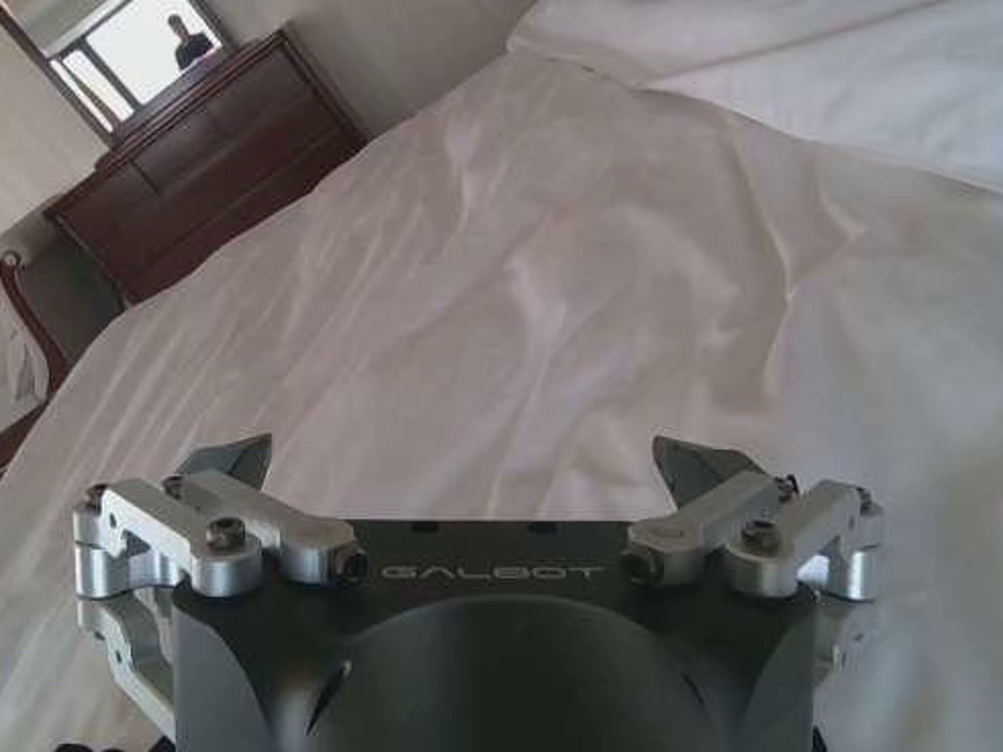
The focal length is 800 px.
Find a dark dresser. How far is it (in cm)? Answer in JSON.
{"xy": [260, 129], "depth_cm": 301.4}
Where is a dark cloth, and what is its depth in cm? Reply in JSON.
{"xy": [197, 45], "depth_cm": 333.3}
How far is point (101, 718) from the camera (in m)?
0.56
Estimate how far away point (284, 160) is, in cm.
305.8
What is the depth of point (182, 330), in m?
1.27
